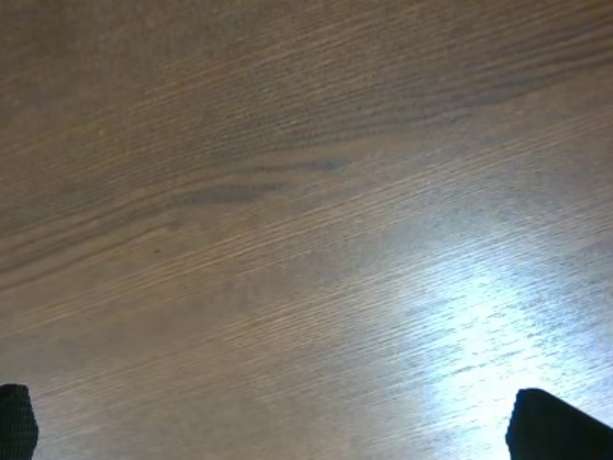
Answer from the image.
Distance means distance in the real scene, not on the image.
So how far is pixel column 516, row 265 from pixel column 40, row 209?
Roughly 28.1 cm in a straight line.
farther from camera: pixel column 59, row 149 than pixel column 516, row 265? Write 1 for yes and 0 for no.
0
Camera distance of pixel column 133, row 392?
Somewhere near 29.7 cm.
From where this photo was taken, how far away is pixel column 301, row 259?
Maybe 28.9 cm.
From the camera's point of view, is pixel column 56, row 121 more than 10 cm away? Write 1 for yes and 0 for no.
1
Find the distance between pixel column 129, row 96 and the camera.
I'd estimate 25.7 cm.
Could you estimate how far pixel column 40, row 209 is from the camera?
It's 26.4 cm away.
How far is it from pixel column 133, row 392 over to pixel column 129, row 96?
Estimated: 17.8 cm.
